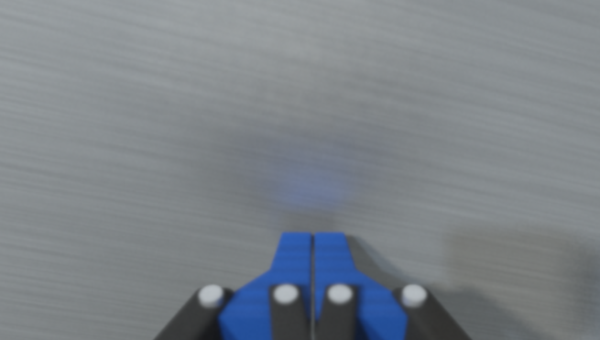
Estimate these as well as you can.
> The tray at 313,120 — depth, in centimetres? Leave out the unit.
10.4
> the camera and the spot at 522,118 more than 20 centimetres apart? Answer yes or no.
No.
> What's the range from the camera to the spot at 472,187, in centimetres? Leave out the unit.
11.3
> Which one is less deep in the scene, the spot at 447,303 or the spot at 595,114?
spot at 595,114
> Ranking the spot at 105,277 and the spot at 81,133 by distance from the camera, which comes out farther?
spot at 105,277
